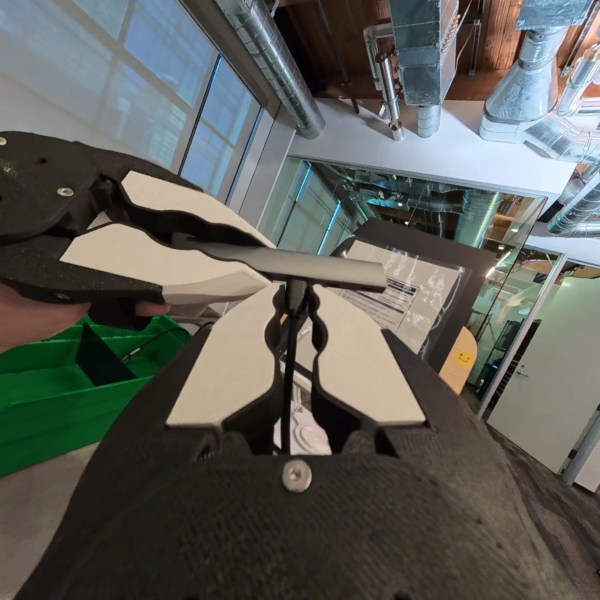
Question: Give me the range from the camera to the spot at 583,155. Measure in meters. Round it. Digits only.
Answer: 1.90

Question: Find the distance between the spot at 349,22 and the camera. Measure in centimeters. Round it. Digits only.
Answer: 249

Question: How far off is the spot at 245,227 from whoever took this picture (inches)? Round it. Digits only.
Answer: 6

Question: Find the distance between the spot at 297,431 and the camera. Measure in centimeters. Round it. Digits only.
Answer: 52

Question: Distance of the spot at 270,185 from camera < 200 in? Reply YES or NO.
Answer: YES

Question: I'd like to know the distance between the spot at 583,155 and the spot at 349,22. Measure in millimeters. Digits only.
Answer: 2416

